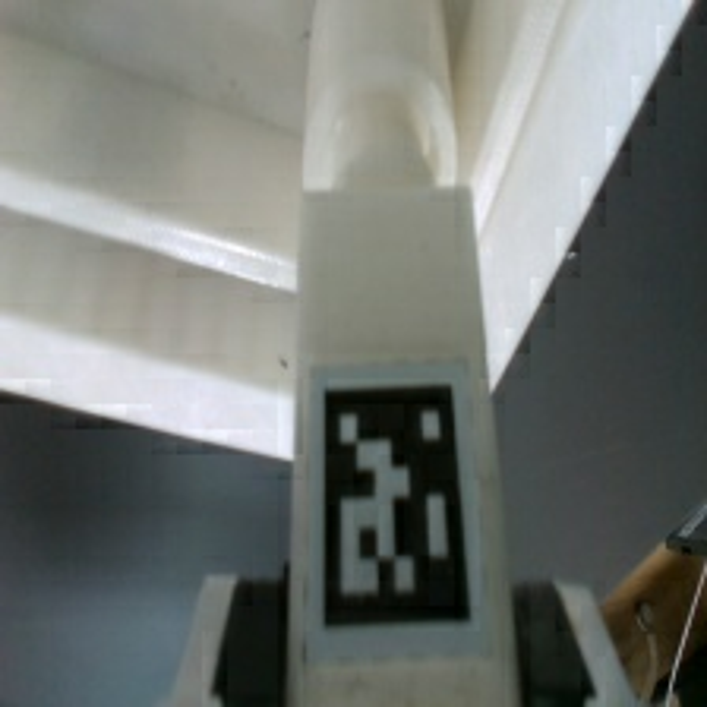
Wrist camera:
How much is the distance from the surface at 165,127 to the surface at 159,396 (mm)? Roughly 44 millimetres in a straight line.
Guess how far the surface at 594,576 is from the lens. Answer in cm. Its depth is about 27.2 centimetres.
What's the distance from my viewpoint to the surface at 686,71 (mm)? Depth: 130 millimetres.
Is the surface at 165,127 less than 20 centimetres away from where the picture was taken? yes
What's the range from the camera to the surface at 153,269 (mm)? About 141 millimetres from the camera.
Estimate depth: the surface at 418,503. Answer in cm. Depth: 6.6 centimetres.
